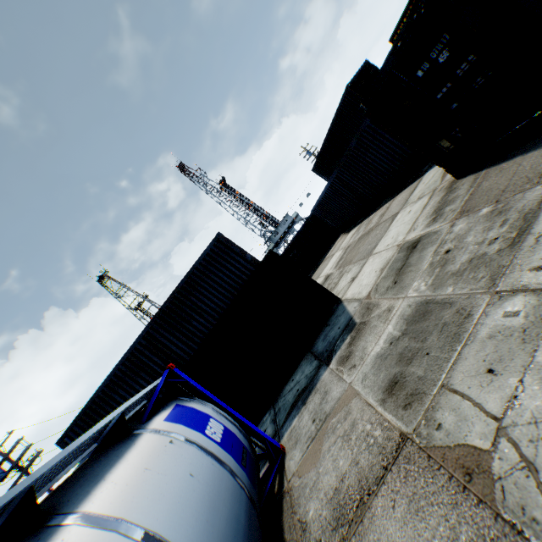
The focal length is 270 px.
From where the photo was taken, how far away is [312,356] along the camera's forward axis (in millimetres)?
8000

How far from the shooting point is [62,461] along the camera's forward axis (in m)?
2.83

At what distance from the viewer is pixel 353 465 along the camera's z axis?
11.7ft

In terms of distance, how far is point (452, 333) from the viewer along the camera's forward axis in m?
3.48

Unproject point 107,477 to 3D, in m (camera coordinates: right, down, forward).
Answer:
(-1.73, 2.18, 2.86)

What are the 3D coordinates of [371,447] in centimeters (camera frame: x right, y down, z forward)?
(129, 227, 348)

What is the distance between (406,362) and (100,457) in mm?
4226

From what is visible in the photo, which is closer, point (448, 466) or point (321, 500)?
point (448, 466)

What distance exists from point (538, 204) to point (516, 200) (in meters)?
0.53

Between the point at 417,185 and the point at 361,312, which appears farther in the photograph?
the point at 417,185

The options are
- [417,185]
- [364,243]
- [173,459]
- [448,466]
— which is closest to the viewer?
[448,466]

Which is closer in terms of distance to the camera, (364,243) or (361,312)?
(361,312)

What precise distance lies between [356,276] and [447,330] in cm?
579

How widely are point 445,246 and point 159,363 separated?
41.6 feet

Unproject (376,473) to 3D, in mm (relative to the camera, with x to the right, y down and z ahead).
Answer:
(1219, 2345, 3133)

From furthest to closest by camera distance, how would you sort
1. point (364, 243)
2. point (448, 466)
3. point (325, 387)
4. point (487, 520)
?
1. point (364, 243)
2. point (325, 387)
3. point (448, 466)
4. point (487, 520)

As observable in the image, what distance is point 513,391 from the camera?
2365mm

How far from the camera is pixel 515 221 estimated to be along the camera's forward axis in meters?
3.78

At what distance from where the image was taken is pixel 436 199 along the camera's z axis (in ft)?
23.5

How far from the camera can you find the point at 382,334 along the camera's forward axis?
5.11 meters

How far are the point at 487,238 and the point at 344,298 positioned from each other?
5.16 metres

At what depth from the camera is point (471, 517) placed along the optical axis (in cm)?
206

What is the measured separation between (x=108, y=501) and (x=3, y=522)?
760 millimetres
